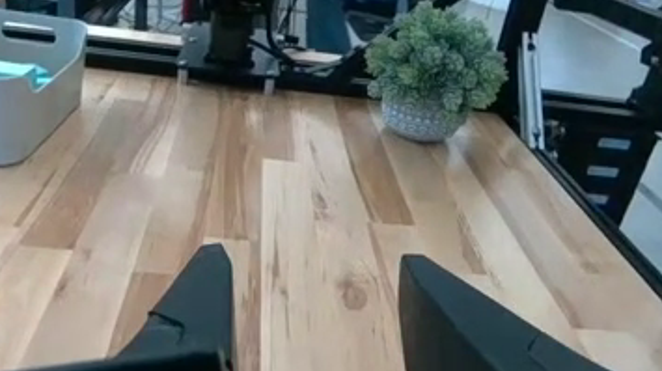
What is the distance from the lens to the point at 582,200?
2.050 feet

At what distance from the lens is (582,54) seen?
146.94 inches

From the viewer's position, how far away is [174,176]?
53.7 cm

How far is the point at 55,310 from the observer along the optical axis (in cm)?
36.6

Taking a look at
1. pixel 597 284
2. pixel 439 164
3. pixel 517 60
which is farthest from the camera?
pixel 517 60

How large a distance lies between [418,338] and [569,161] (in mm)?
851

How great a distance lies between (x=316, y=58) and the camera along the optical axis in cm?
84.7

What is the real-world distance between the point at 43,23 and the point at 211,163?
0.847 feet

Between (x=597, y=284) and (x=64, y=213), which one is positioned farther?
(x=597, y=284)

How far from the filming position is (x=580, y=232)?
0.567m

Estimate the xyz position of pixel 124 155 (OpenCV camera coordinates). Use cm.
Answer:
(-19.2, -2.8, 55.4)

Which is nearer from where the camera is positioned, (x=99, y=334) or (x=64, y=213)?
(x=99, y=334)

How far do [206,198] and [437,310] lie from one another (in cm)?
44.6

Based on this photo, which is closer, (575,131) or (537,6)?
(537,6)

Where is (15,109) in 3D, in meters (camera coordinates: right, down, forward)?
(-0.259, -0.063, 0.486)

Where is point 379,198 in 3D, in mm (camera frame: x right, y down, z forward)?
(44, 12, 560)

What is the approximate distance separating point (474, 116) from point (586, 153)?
0.631ft

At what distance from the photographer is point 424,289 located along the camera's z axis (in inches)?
3.41

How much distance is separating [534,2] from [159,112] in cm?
48.1

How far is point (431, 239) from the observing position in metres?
0.511

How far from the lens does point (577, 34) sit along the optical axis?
165.49 inches

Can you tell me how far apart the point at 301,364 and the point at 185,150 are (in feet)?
0.958

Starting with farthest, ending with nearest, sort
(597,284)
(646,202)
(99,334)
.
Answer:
1. (646,202)
2. (597,284)
3. (99,334)
